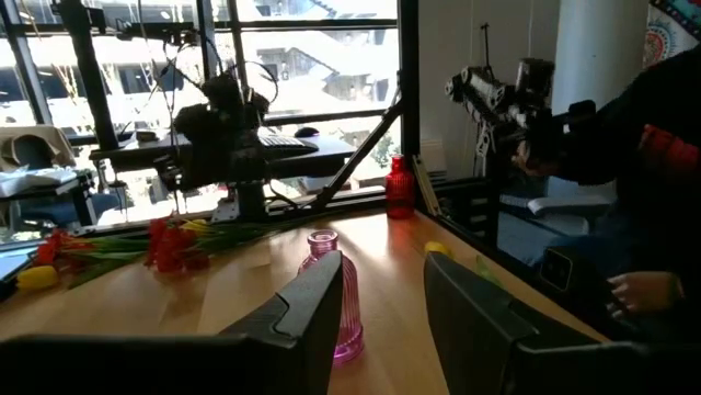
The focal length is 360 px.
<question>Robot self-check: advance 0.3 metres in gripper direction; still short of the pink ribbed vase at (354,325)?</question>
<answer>Nope</answer>
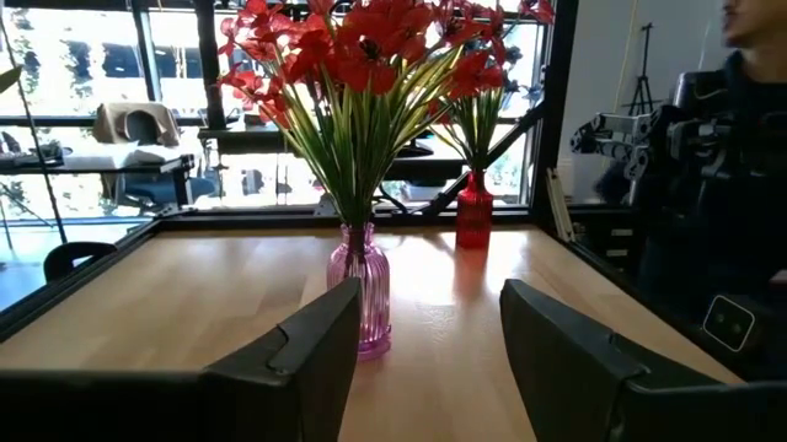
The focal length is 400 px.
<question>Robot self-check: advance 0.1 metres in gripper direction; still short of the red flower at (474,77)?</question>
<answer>Yep</answer>
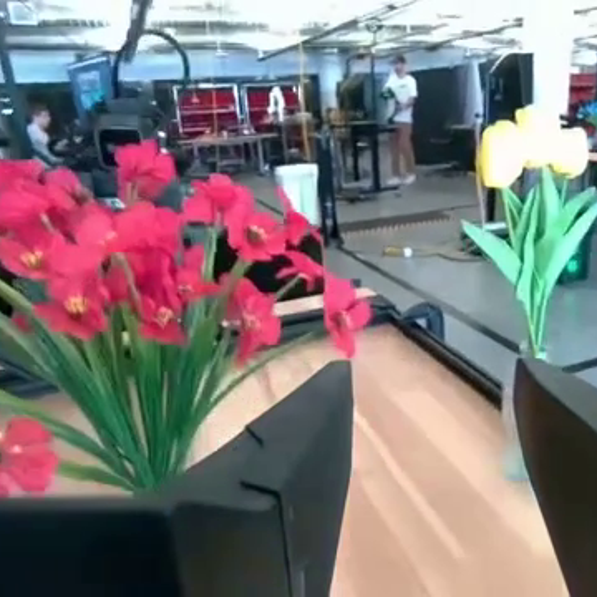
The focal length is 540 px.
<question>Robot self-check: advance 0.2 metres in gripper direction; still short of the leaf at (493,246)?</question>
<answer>Yep</answer>
